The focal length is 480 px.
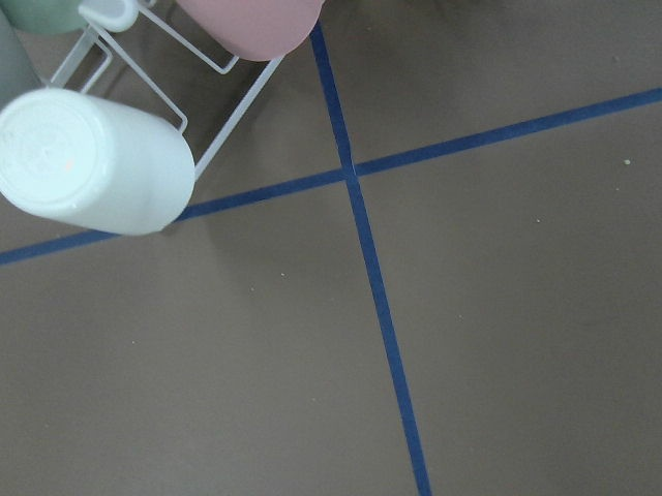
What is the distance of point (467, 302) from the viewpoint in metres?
0.356

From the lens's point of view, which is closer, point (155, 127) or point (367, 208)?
point (155, 127)

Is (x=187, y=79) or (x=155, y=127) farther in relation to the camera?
(x=187, y=79)

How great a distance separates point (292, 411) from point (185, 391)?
8.3cm

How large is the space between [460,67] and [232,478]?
0.352 metres

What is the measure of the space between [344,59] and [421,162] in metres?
0.095

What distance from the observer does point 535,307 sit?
35.4cm

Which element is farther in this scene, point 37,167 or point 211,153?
point 211,153

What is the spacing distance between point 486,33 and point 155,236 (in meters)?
0.287

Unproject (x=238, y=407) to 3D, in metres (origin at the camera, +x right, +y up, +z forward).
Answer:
(-0.071, -0.119, 0.365)

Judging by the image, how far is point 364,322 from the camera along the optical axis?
0.359 m

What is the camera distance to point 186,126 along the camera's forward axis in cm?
36.0

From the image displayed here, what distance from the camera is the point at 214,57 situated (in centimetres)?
35.5

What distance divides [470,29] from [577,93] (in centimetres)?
9.1

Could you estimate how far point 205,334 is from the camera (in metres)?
0.365

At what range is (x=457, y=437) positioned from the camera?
359 millimetres

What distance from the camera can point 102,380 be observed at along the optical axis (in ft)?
1.210

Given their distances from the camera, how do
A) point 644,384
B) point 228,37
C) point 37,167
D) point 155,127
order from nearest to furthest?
point 37,167
point 155,127
point 228,37
point 644,384

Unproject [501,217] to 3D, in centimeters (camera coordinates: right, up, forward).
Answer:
(12.4, 2.4, 35.3)

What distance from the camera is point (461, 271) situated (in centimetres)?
35.5

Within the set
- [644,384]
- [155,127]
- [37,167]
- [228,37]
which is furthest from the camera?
[644,384]

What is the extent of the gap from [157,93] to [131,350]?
0.196 m

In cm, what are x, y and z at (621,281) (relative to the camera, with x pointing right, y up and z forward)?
(21.1, -2.2, 35.0)
